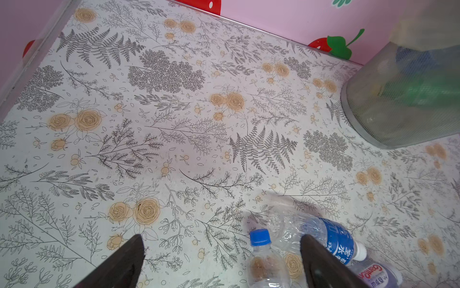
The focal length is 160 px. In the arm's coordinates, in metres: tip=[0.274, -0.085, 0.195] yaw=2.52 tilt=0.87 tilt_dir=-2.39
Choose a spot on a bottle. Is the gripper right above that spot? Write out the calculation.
Bottle: pixel (290, 223)
Going straight down, the gripper lands at: (199, 226)
Offset right in the picture ~ 0.138 m
Offset up in the picture ~ 0.004 m
Picture right, in the arm's axes = (cos(yaw), sin(yaw)) = (cos(2.52), sin(2.52)) = (-0.813, 0.582)
Picture up, in the arm's axes = (-sin(yaw), cos(yaw)) = (-0.582, -0.813)
Move = offset right * picture right + offset up * picture up = 0.138 * (-0.813, 0.582) + 0.004 * (-0.582, -0.813) = (-0.115, 0.077) m
Goal = tip + move = (0.274, -0.085) + (-0.115, 0.077) = (0.159, -0.008) m
Distance to move = sqrt((-0.115)**2 + 0.077**2) = 0.138 m
Lined up (within 0.02 m)? 0.138 >= 0.02, so no
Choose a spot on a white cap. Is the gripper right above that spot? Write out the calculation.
White cap: pixel (360, 253)
Going straight down, the gripper lands at: (199, 226)
Offset right in the picture ~ 0.263 m
Offset up in the picture ~ -0.041 m
Picture right, in the arm's axes = (cos(yaw), sin(yaw)) = (cos(2.52), sin(2.52)) = (-0.813, 0.582)
Picture up, in the arm's axes = (-sin(yaw), cos(yaw)) = (-0.582, -0.813)
Move = offset right * picture right + offset up * picture up = 0.263 * (-0.813, 0.582) + (-0.041) * (-0.582, -0.813) = (-0.190, 0.186) m
Goal = tip + move = (0.274, -0.085) + (-0.190, 0.186) = (0.084, 0.101) m
Distance to move = sqrt((-0.190)**2 + 0.186**2) = 0.266 m
Lined up (within 0.02 m)? 0.266 >= 0.02, so no
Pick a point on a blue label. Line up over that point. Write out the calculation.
Blue label: pixel (339, 245)
Going straight down, the gripper lands at: (199, 226)
Offset right in the picture ~ 0.204 m
Offset up in the picture ~ -0.025 m
Picture right, in the arm's axes = (cos(yaw), sin(yaw)) = (cos(2.52), sin(2.52)) = (-0.813, 0.582)
Picture up, in the arm's axes = (-sin(yaw), cos(yaw)) = (-0.582, -0.813)
Move = offset right * picture right + offset up * picture up = 0.204 * (-0.813, 0.582) + (-0.025) * (-0.582, -0.813) = (-0.151, 0.139) m
Goal = tip + move = (0.274, -0.085) + (-0.151, 0.139) = (0.123, 0.054) m
Distance to move = sqrt((-0.151)**2 + 0.139**2) = 0.205 m
Lined up already (within 0.02 m)? 0.205 >= 0.02, so no
